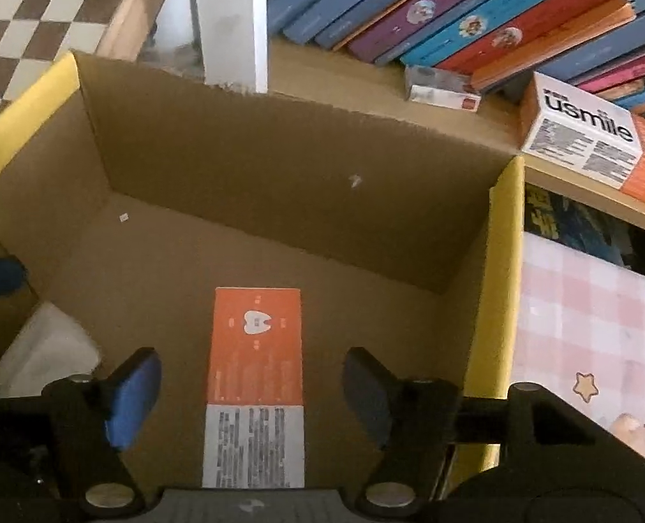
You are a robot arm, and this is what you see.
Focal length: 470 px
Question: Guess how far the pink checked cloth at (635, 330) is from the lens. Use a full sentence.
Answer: In this image, the depth of the pink checked cloth at (635, 330) is roughly 0.292 meters.

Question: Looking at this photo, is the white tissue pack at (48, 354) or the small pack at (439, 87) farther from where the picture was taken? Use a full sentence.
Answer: From the camera's viewpoint, the farther of the white tissue pack at (48, 354) and the small pack at (439, 87) is the small pack.

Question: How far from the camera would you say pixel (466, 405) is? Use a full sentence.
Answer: The estimated depth of pixel (466, 405) from the camera is 0.094 meters.

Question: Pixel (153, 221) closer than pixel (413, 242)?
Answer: no

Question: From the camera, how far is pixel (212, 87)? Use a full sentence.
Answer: The camera is separated from pixel (212, 87) by 0.211 meters.

